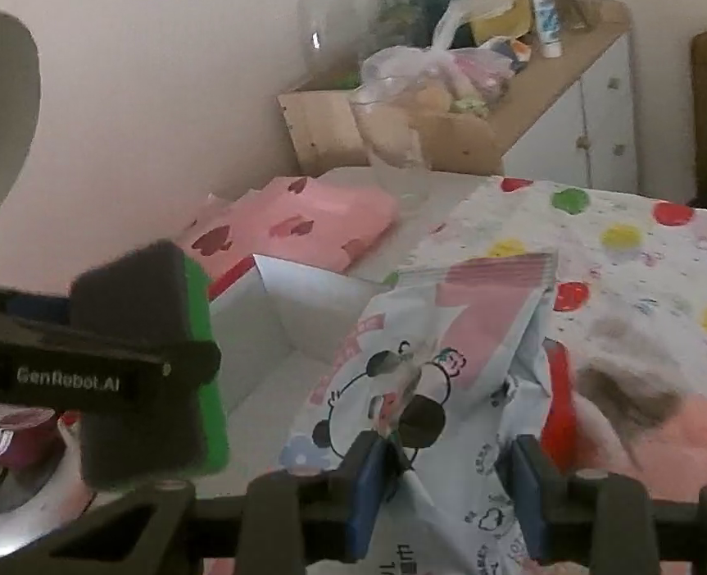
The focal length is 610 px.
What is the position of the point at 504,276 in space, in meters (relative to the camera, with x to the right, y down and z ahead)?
(0.043, -0.003, 0.171)

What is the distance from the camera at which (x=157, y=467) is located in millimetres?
225

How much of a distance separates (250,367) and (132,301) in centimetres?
25.1

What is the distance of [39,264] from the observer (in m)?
0.639

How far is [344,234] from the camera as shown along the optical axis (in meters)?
0.630

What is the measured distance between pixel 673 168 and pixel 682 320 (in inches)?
33.67

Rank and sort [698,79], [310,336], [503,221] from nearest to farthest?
[310,336]
[503,221]
[698,79]

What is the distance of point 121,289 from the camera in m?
0.267

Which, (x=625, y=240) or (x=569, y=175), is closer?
(x=625, y=240)

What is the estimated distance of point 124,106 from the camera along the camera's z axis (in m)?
0.683

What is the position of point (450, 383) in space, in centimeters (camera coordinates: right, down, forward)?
(2.4, 2.4, 15.0)

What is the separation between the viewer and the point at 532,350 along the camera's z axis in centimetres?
15.4

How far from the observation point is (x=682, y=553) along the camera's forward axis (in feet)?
0.275

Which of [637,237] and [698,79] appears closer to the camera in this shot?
[637,237]

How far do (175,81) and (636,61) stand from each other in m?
0.857

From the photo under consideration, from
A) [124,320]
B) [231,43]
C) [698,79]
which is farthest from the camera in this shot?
[698,79]

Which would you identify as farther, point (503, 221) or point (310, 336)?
point (503, 221)

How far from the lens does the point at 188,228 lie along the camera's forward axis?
79.0cm

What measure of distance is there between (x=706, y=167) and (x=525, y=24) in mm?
488

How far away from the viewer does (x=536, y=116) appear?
29.40 inches

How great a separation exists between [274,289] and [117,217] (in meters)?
0.325

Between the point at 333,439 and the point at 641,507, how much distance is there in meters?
0.087

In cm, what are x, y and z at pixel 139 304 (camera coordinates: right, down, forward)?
(-9.5, 0.7, 26.0)
